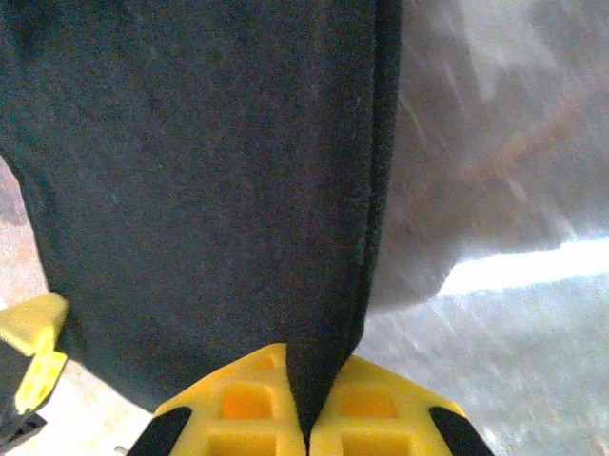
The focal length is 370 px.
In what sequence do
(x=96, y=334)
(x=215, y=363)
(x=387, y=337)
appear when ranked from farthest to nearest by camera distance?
(x=96, y=334) > (x=215, y=363) > (x=387, y=337)

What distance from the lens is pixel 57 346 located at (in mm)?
235

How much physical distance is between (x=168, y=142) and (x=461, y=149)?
0.345 ft

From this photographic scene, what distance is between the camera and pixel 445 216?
3.95 inches

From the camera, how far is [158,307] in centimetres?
19.0

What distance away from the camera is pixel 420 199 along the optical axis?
0.10 m

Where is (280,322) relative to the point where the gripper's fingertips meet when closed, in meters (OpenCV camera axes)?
(-0.011, 0.002, 0.049)

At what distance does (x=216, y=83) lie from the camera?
11.8 cm

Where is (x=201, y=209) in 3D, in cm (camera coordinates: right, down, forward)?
(-4.2, -0.6, 14.6)

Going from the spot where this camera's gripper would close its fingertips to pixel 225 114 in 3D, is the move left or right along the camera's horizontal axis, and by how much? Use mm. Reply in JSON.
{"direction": "left", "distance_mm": 28}

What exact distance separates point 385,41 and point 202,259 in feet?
0.37

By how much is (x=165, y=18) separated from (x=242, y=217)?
6.9cm

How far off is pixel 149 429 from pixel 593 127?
0.322 ft

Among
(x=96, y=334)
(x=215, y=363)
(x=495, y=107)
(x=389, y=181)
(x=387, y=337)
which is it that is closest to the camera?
(x=495, y=107)

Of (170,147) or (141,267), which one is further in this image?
(141,267)

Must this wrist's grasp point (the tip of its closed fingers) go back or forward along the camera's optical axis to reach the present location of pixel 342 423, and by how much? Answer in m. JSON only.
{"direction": "back", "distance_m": 0.034}

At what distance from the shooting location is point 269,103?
11.0cm

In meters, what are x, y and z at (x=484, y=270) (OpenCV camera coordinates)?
(0.048, 0.012, 0.101)

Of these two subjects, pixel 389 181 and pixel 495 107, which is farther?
pixel 389 181

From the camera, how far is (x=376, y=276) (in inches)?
4.88

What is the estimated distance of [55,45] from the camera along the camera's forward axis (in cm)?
15.6

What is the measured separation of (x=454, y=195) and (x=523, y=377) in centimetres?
6.2

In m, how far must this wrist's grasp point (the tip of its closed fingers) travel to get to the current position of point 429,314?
0.05

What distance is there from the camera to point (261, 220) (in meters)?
0.13

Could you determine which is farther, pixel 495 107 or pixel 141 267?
pixel 141 267

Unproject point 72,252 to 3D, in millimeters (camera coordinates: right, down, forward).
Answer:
(-142, 16, 221)
